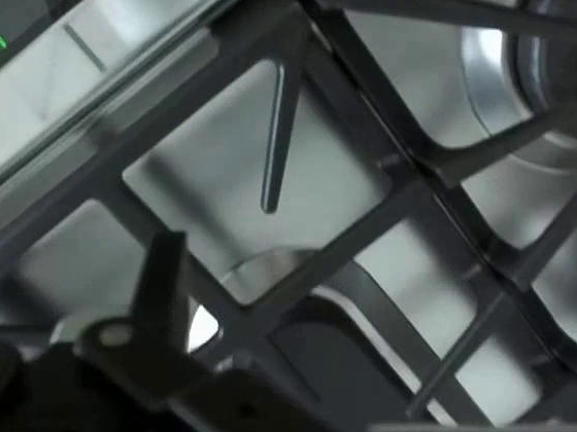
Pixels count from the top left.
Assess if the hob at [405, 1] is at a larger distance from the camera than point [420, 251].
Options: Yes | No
No
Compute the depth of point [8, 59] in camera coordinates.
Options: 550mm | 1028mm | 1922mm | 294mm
294mm
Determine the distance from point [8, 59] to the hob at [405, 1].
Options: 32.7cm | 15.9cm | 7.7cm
15.9cm
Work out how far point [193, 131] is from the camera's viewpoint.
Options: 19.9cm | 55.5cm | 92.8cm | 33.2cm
33.2cm
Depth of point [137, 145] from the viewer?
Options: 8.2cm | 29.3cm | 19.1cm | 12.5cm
29.3cm
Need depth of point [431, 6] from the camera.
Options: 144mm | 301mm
301mm
